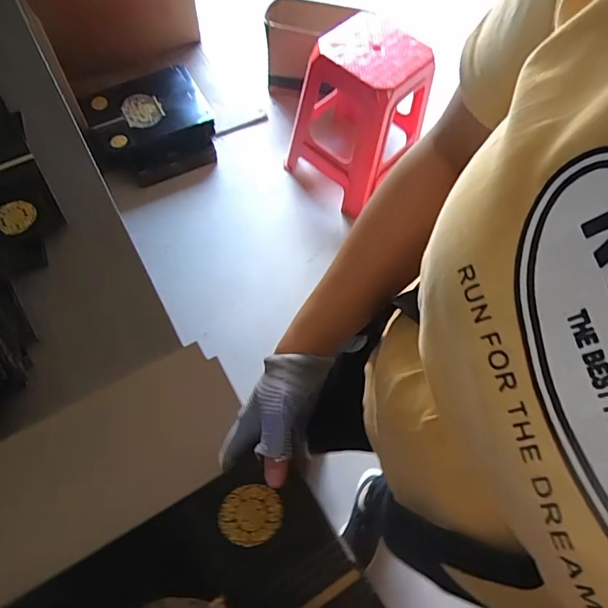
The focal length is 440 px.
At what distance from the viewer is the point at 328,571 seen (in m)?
0.398

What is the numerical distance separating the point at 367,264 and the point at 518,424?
0.231m

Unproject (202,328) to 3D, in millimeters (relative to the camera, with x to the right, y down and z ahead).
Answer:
(-293, 71, 1283)

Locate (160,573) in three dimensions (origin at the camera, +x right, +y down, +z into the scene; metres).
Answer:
(-0.123, 0.230, 0.379)

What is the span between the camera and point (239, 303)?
1343mm

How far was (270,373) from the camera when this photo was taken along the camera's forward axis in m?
0.377

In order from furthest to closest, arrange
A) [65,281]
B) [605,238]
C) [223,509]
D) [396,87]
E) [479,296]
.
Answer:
[396,87] → [65,281] → [223,509] → [479,296] → [605,238]

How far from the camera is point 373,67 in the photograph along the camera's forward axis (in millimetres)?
1169

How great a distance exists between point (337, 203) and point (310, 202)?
97 millimetres

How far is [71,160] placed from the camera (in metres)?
0.626

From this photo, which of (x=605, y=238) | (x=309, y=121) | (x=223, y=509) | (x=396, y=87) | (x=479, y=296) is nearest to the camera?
(x=605, y=238)

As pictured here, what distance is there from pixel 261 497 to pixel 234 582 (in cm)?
7.4

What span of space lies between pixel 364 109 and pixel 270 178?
42.0 centimetres

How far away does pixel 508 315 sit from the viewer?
16.7 centimetres

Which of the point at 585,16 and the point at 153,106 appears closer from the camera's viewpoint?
the point at 585,16

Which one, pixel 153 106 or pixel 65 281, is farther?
pixel 153 106

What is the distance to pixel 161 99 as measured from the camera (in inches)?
59.34

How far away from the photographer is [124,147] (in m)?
1.430

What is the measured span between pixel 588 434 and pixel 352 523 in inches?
39.93

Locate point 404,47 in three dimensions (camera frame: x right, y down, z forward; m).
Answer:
(0.276, -0.703, 1.218)

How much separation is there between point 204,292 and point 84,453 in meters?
0.707

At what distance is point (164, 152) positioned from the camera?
1.458 meters

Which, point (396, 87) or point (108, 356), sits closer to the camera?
point (108, 356)
